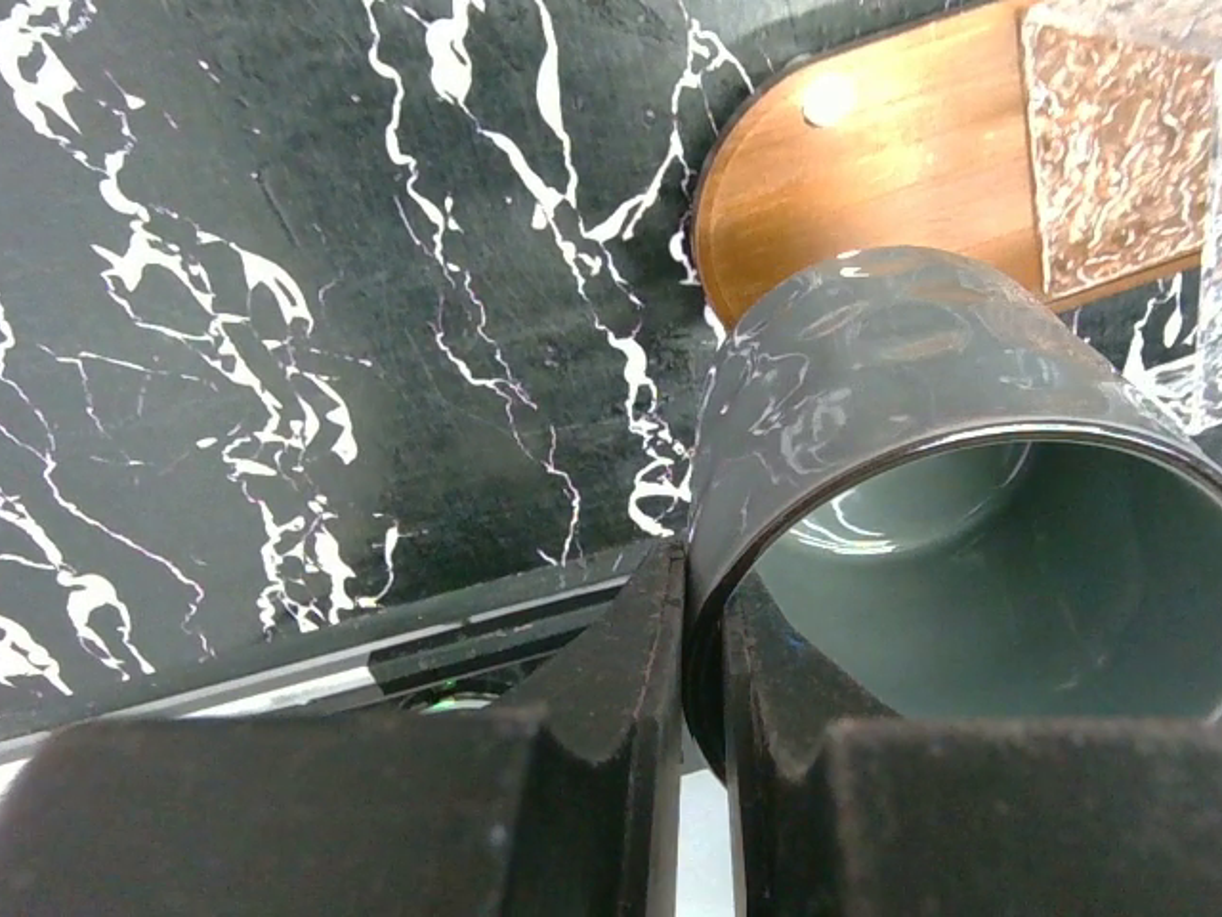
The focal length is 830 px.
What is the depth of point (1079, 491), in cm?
16.6
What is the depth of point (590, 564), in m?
0.34
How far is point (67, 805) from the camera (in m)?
0.03
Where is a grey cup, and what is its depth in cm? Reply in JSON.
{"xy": [991, 533], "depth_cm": 18.8}
